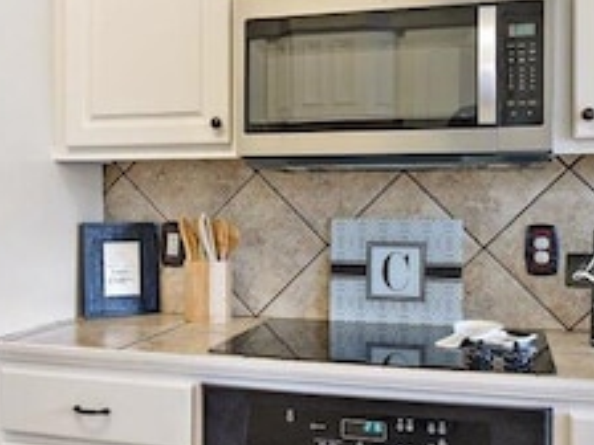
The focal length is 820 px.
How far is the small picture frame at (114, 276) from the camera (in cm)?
237.1
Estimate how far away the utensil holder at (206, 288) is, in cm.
225.8
